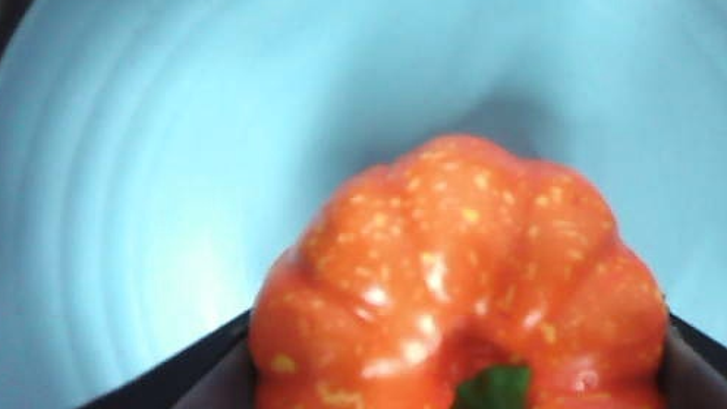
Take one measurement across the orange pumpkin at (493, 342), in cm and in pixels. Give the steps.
Physical span ≈ 6.8 cm
Edge pixels: (249, 342), (663, 342)
Span in the image = 663 - 249 = 414 px
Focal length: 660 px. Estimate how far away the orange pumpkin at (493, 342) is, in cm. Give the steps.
Depth = focal length * physical span / span in the image = 660 * 6.8 / 414 = 10.8 cm
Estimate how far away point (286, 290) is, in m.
0.10
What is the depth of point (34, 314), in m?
0.15
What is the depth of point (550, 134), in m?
0.16
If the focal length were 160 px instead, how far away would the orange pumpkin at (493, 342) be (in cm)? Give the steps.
Depth = focal length * physical span / span in the image = 160 * 6.8 / 414 = 2.6 cm
